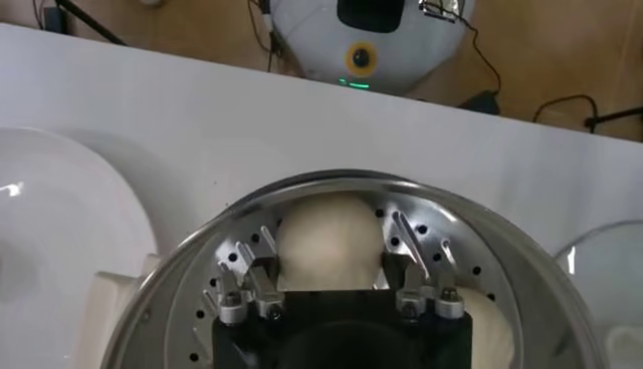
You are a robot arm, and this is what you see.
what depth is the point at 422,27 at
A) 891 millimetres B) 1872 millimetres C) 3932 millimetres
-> A) 891 millimetres
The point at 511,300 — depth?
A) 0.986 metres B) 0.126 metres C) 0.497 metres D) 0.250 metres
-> D) 0.250 metres
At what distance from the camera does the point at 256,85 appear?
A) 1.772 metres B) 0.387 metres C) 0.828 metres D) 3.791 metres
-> B) 0.387 metres
